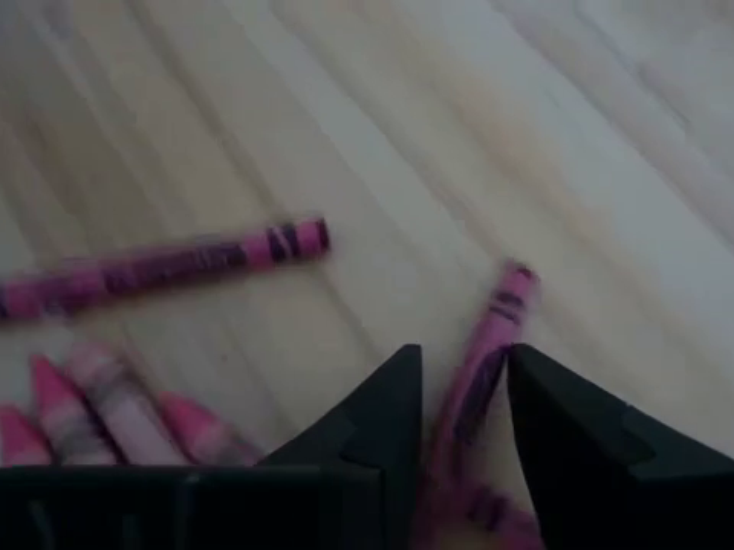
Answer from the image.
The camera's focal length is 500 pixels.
The horizontal and vertical correction to target the red-pink crayon at [84, 284] is 8.3 cm to the left and 1.7 cm up.
